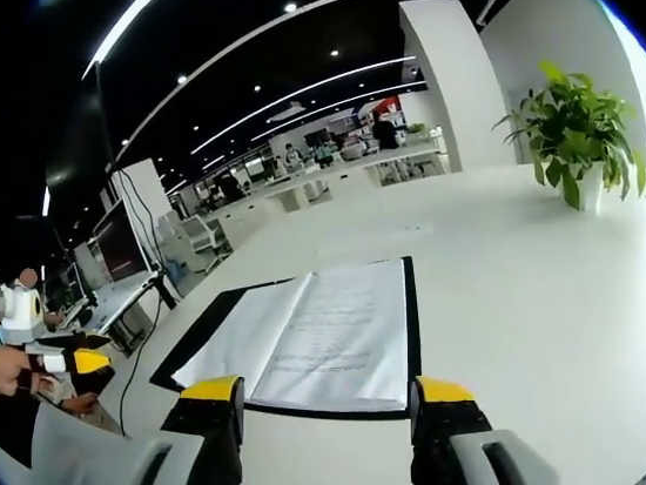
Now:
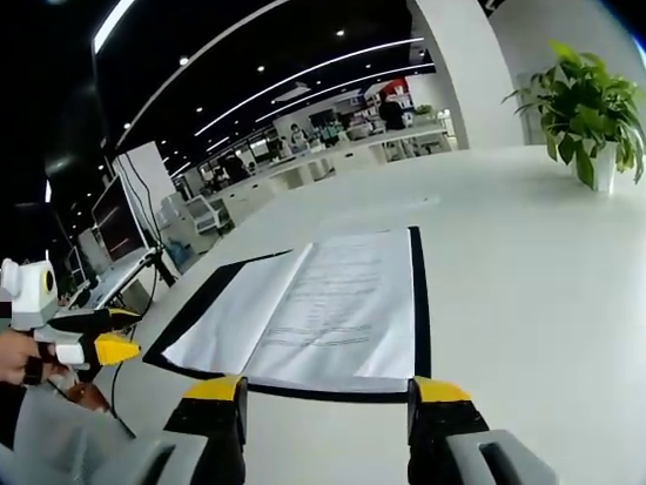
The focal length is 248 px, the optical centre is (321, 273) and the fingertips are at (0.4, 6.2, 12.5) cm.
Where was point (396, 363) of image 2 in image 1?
[392, 386]
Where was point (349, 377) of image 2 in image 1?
[351, 399]
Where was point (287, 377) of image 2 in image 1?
[294, 399]
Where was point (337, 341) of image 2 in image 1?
[339, 367]
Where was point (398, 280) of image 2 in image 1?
[393, 310]
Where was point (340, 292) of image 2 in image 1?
[340, 322]
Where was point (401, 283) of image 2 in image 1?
[395, 313]
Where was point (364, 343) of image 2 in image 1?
[363, 369]
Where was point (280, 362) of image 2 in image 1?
[287, 386]
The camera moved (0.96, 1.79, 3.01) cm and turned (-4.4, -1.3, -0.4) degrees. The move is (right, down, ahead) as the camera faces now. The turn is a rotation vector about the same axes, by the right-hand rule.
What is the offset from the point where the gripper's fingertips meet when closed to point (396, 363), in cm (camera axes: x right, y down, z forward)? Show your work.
Same point in image 1: (392, 386)
Lens distortion: too large to triangulate
Depth by eye ≈ 19.8 cm
Right of the camera ≈ 6.4 cm
Down from the camera ≈ 7.8 cm
From the fingertips = (right, down, depth) − fingertips = (6.4, 7.8, 19.8) − (0.4, 6.2, 12.5) = (6.0, 1.6, 7.3) cm
Between the fingers? no
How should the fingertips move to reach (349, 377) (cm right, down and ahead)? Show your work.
Same point in image 1: (351, 399)
Lens distortion: too large to triangulate
Depth by eye ≈ 20.4 cm
Right of the camera ≈ 2.5 cm
Down from the camera ≈ 9.1 cm
From the fingertips = (right, down, depth) − fingertips = (2.5, 9.1, 20.4) − (0.4, 6.2, 12.5) = (2.1, 2.9, 7.9) cm
Between the fingers? no
